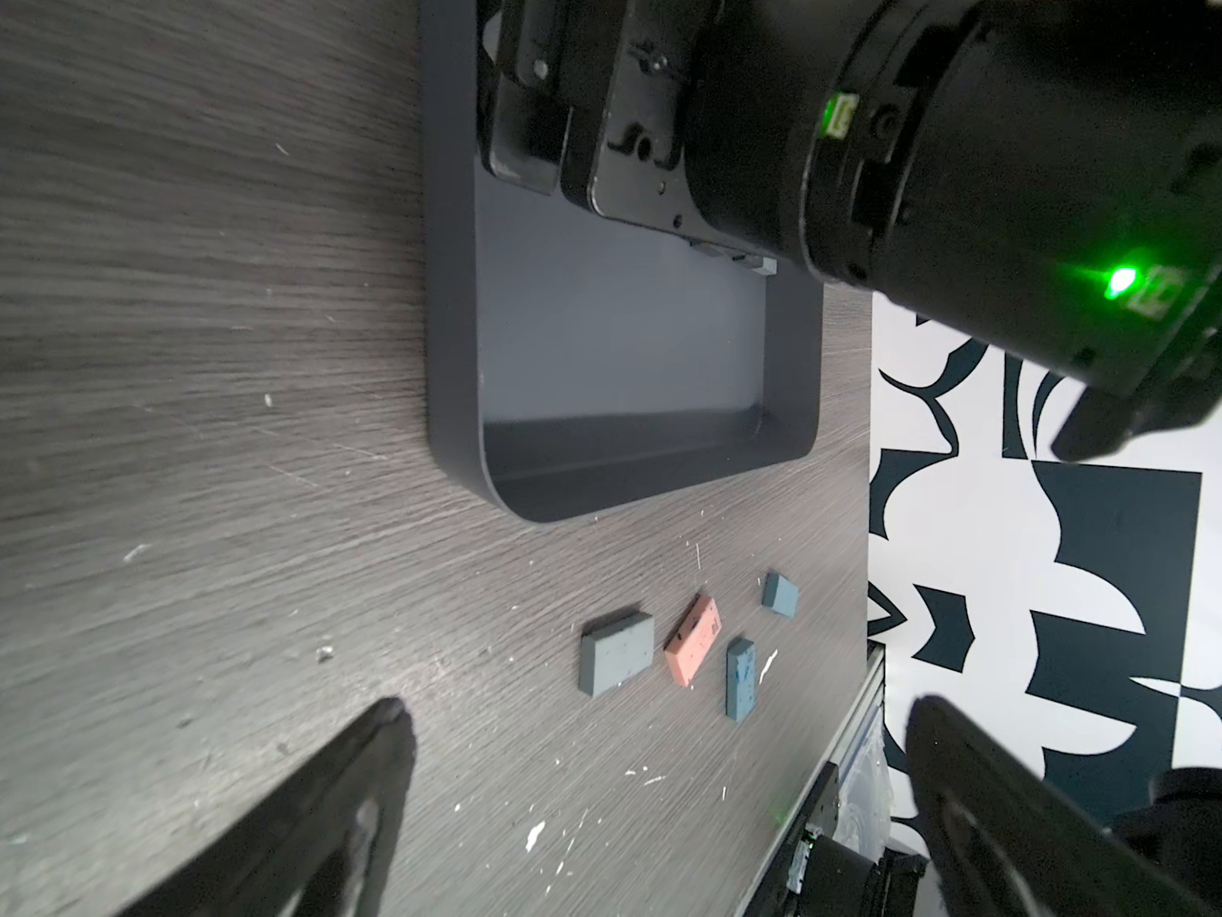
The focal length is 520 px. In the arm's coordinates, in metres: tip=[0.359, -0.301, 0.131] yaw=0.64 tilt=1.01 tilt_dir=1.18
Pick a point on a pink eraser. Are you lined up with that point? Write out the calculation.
Pink eraser: pixel (691, 648)
Spot straight below the gripper: (360, 606)
Gap right in the picture: about 0.184 m
Gap up in the picture: about -0.070 m
Picture right, in the arm's axes = (cos(yaw), sin(yaw)) = (cos(0.64), sin(0.64)) = (0.802, 0.597)
Picture up, in the arm's axes = (-sin(yaw), cos(yaw)) = (-0.597, 0.802)
Move = gap right * picture right + gap up * picture up = 0.184 * (0.802, 0.597) + (-0.070) * (-0.597, 0.802) = (0.189, 0.054) m
Goal = tip + move = (0.359, -0.301) + (0.189, 0.054) = (0.548, -0.247) m
Distance to move = sqrt(0.189^2 + 0.054^2) = 0.197 m
Lined up (within 0.02 m)? 0.197 >= 0.02, so no
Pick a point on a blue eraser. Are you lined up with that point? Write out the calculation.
Blue eraser: pixel (742, 679)
Spot straight below the gripper: (360, 606)
Gap right in the picture: about 0.252 m
Gap up in the picture: about -0.113 m
Picture right, in the arm's axes = (cos(yaw), sin(yaw)) = (cos(0.64), sin(0.64)) = (0.802, 0.597)
Picture up, in the arm's axes = (-sin(yaw), cos(yaw)) = (-0.597, 0.802)
Move = gap right * picture right + gap up * picture up = 0.252 * (0.802, 0.597) + (-0.113) * (-0.597, 0.802) = (0.270, 0.060) m
Goal = tip + move = (0.359, -0.301) + (0.270, 0.060) = (0.629, -0.241) m
Distance to move = sqrt(0.270^2 + 0.060^2) = 0.277 m
Lined up (within 0.02 m)? 0.277 >= 0.02, so no
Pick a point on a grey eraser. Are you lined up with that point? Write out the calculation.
Grey eraser: pixel (618, 654)
Spot straight below the gripper: (360, 606)
Gap right in the picture: about 0.115 m
Gap up in the picture: about -0.050 m
Picture right, in the arm's axes = (cos(yaw), sin(yaw)) = (cos(0.64), sin(0.64)) = (0.802, 0.597)
Picture up, in the arm's axes = (-sin(yaw), cos(yaw)) = (-0.597, 0.802)
Move = gap right * picture right + gap up * picture up = 0.115 * (0.802, 0.597) + (-0.050) * (-0.597, 0.802) = (0.122, 0.029) m
Goal = tip + move = (0.359, -0.301) + (0.122, 0.029) = (0.481, -0.272) m
Distance to move = sqrt(0.122^2 + 0.029^2) = 0.125 m
Lined up (within 0.02 m)? 0.125 >= 0.02, so no
